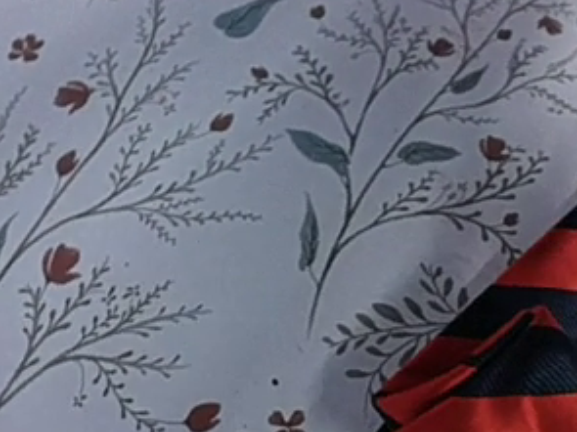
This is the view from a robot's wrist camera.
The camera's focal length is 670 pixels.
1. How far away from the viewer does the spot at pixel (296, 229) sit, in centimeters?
23.1 centimeters.
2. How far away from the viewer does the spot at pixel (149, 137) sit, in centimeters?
25.1 centimeters.
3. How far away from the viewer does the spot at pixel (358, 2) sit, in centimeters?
28.2 centimeters.
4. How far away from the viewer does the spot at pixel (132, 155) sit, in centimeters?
24.7 centimeters.
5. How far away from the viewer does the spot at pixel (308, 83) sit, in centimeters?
26.1 centimeters.
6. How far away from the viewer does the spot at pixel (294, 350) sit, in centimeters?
21.1 centimeters.
